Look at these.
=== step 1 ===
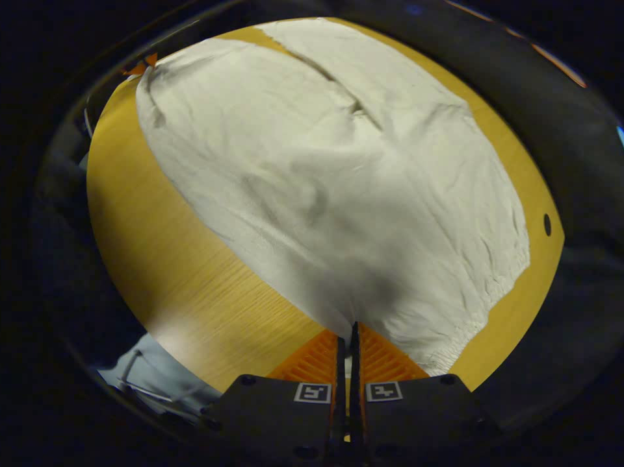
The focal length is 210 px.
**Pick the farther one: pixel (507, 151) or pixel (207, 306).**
Pixel (507, 151).

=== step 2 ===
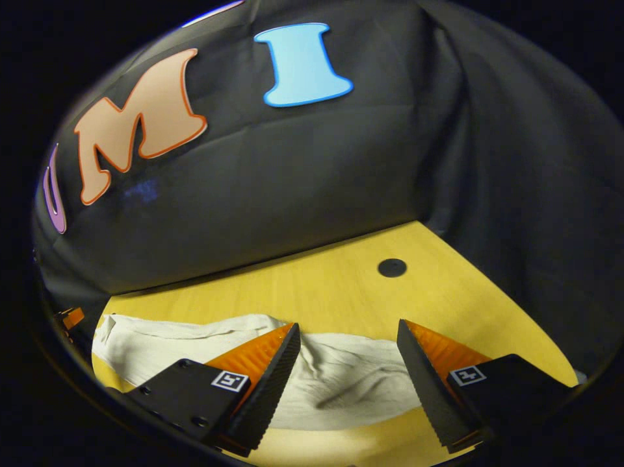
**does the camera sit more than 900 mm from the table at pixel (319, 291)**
No.

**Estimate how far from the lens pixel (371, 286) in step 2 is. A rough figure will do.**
346 mm.

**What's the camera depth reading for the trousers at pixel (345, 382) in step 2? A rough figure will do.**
191 mm.

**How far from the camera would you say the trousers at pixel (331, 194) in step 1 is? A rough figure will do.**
165 mm.

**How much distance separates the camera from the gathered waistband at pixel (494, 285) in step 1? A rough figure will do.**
171 mm.

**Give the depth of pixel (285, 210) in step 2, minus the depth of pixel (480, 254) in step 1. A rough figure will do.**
237 mm.

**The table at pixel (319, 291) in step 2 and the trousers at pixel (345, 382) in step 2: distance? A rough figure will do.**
199 mm.

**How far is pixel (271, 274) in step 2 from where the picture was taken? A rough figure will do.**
454 mm.

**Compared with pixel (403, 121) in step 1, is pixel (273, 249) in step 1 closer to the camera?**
Yes.

